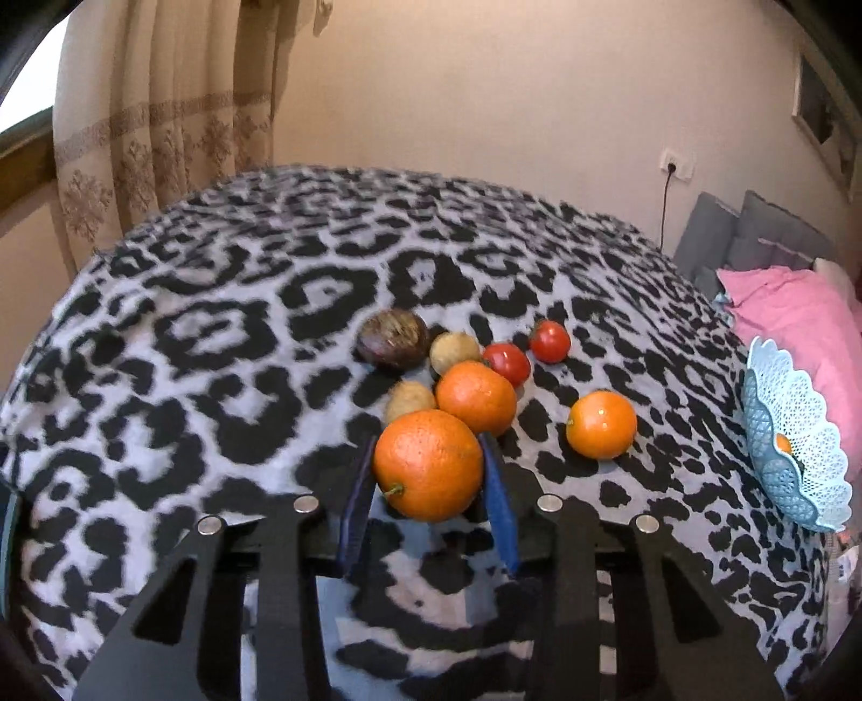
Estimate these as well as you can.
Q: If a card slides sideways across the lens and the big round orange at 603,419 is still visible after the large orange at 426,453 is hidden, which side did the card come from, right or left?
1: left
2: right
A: 1: left
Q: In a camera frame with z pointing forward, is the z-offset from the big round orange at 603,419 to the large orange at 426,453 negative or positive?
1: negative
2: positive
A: 1: negative
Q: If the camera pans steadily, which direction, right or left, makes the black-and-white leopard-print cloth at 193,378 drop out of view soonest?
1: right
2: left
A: 1: right
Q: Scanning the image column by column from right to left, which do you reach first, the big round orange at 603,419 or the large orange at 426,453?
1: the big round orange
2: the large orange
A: 1: the big round orange
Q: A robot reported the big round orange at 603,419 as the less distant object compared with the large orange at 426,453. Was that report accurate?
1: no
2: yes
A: 1: no
